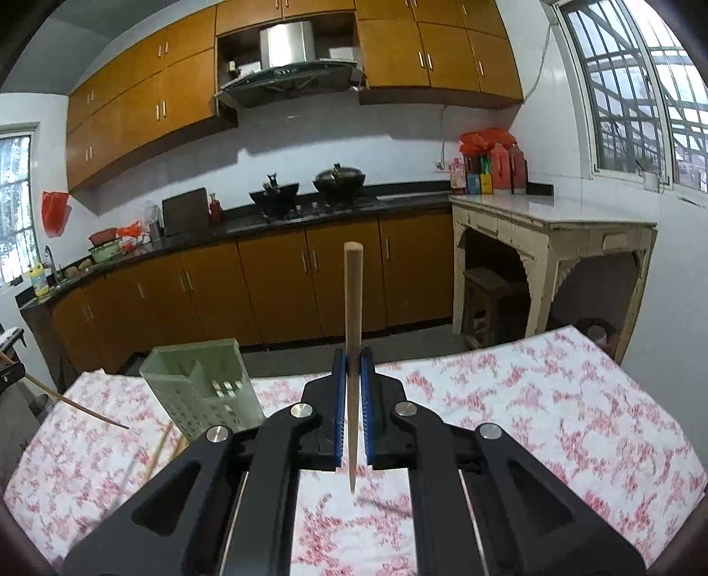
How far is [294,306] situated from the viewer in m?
1.511

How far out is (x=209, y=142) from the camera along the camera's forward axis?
1.606 metres

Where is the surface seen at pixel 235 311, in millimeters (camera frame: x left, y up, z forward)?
(689, -138, 1490)

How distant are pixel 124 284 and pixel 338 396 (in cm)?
199.1

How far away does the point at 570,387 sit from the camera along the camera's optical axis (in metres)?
0.317

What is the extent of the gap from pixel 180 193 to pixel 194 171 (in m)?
0.206

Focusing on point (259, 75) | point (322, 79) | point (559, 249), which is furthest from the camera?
point (322, 79)

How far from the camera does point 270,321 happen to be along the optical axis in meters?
1.537

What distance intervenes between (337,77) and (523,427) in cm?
180.9

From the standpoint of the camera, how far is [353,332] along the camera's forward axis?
111mm

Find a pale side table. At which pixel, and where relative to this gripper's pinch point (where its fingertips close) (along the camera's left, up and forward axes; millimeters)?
(544, 231), offset (-532, 195, 485)

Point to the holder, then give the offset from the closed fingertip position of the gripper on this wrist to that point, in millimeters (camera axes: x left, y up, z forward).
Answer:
(202, 386), offset (192, -87, 162)

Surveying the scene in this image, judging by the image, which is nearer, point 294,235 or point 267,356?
point 294,235

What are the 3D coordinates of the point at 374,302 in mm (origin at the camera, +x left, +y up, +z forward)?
(-116, -84, 1542)

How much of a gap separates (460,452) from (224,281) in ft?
5.089

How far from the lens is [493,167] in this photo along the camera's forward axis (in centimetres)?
151.2

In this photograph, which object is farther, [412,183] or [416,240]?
[412,183]

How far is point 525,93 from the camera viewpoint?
1.243m

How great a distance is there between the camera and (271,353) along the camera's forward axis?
1.587 meters
